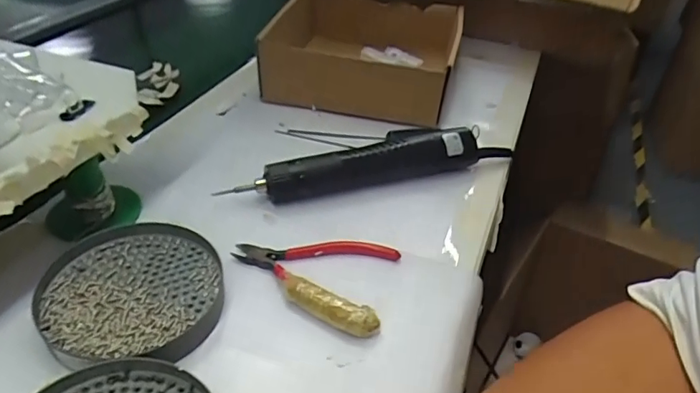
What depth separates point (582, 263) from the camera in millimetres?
1270

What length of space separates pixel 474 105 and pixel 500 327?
77.3 cm

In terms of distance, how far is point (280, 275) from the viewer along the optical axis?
0.366m

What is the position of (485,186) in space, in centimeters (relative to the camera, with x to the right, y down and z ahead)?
(12.8, -1.0, 49.1)

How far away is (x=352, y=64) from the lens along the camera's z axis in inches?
20.83

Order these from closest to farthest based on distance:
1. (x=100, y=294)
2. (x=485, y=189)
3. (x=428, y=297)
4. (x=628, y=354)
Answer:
(x=628, y=354) → (x=100, y=294) → (x=428, y=297) → (x=485, y=189)

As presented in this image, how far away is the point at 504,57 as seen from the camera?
0.711 m

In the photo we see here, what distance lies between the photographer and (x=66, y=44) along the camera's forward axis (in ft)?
5.074

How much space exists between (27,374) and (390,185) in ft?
0.974

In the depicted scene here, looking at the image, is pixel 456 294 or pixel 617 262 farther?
pixel 617 262

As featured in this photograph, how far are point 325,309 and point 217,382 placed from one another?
8.0 cm

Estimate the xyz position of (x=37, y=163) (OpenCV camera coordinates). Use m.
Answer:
(-0.187, -0.020, 0.311)

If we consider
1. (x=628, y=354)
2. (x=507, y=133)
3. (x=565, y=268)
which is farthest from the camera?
(x=565, y=268)

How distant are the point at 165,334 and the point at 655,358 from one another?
0.285m

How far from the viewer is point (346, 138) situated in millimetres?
531

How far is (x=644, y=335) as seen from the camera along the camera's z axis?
30.0 centimetres

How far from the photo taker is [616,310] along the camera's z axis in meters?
0.333

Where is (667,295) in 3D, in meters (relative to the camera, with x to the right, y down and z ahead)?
(0.194, 0.061, 0.317)

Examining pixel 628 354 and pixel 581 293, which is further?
pixel 581 293

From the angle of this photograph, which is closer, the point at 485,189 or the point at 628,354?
the point at 628,354

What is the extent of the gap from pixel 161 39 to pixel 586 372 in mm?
1445

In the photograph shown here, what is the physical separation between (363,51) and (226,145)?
24.2cm

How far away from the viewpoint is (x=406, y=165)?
18.42 inches
